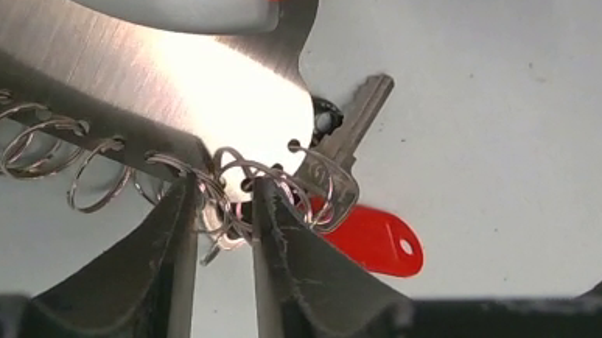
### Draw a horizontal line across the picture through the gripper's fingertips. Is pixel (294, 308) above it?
No

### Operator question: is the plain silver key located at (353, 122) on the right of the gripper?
Yes

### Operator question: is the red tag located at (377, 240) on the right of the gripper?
Yes

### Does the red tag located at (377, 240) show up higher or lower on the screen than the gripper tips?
Lower

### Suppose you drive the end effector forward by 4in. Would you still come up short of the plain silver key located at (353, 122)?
No

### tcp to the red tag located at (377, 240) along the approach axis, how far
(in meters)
0.013m

